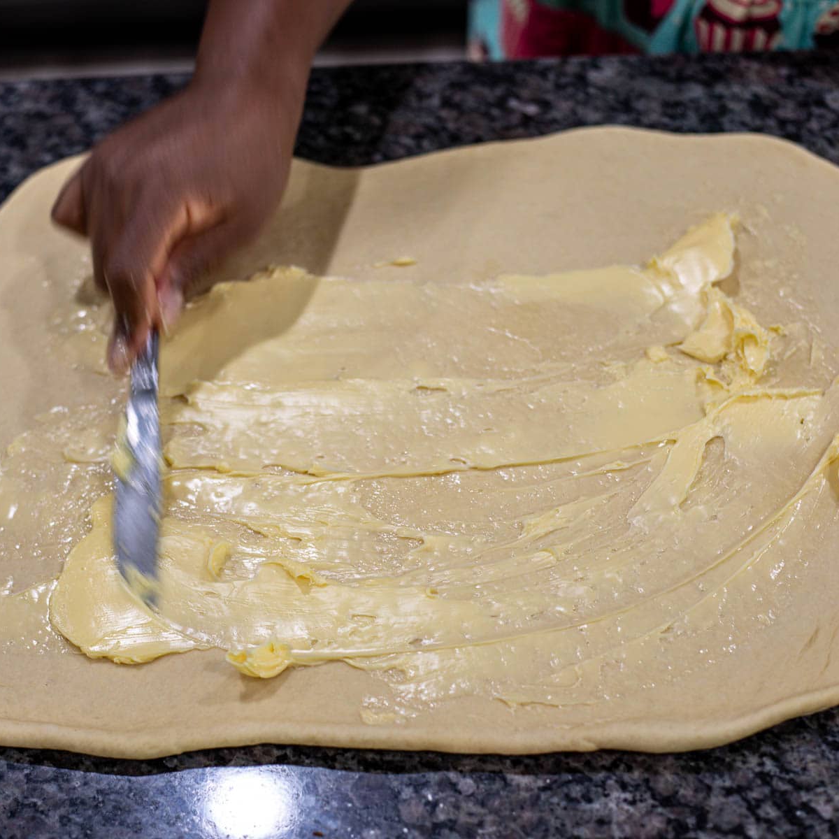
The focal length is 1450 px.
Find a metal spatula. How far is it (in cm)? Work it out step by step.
Pixel: (140, 479)
Opposite edges: (138, 595), (155, 331)
Size in the image = sqrt((155 - 138)**2 + (595 - 331)**2) = 265 px
Actual size ~ 11.0 cm
Depth = focal length * actual size / size in the image = 1450 * 11.0 / 265 = 60.2 cm
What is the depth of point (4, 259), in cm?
72.5
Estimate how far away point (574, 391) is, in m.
0.630
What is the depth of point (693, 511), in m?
0.586
